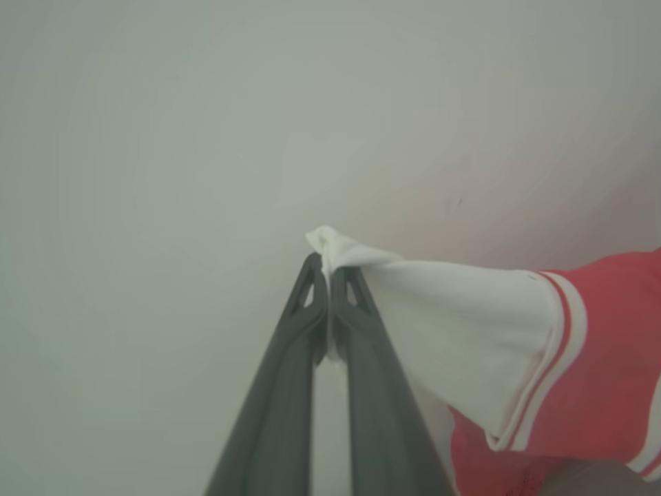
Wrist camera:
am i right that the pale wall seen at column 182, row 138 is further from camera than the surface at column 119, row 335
No.
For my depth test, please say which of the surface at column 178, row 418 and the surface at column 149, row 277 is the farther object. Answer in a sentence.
Comparing how far the surface at column 178, row 418 and the surface at column 149, row 277 are from the camera, the farther is the surface at column 178, row 418.
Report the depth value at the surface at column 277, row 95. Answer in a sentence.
The surface at column 277, row 95 sits 0.225 metres from the camera.
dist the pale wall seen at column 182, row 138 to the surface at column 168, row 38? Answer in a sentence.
A straight line from the pale wall seen at column 182, row 138 to the surface at column 168, row 38 would be 0.061 metres long.
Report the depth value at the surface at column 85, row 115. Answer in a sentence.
The surface at column 85, row 115 lies at roughly 0.219 metres from the camera.
